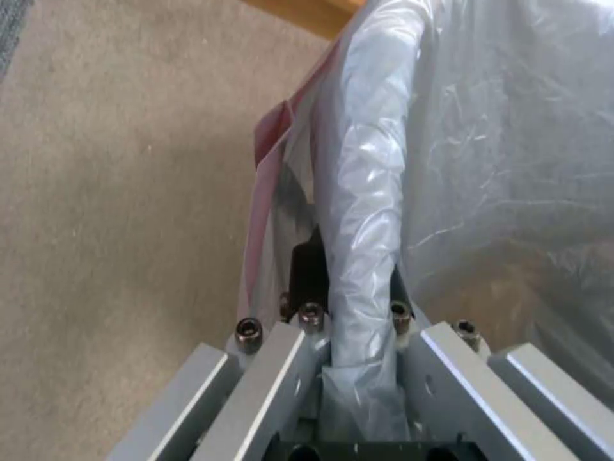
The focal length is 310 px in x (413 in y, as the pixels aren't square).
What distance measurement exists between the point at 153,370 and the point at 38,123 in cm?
21.6

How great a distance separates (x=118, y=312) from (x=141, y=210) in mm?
77

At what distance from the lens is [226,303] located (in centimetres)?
31.7

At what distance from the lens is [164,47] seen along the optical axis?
0.355 m

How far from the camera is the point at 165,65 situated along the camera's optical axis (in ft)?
1.154

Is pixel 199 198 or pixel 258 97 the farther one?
pixel 258 97

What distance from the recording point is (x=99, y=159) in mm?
312

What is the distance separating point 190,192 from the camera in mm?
328

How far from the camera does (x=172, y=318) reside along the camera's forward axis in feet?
0.980

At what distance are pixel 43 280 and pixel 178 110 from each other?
17.7cm

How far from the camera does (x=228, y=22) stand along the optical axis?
384mm

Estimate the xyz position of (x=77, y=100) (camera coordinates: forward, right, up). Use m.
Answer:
(0.319, -0.238, 0.102)

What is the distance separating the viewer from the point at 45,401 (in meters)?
0.261

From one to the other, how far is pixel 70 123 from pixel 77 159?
0.031m

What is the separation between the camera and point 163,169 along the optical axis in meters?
0.326

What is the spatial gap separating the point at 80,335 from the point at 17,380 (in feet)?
0.163

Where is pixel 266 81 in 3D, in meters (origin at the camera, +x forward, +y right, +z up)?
(0.384, -0.050, 0.138)

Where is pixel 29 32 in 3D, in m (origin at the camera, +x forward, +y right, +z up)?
(0.318, -0.286, 0.153)

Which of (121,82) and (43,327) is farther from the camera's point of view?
(121,82)

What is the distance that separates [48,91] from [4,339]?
0.600ft

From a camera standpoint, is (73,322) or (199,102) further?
(199,102)
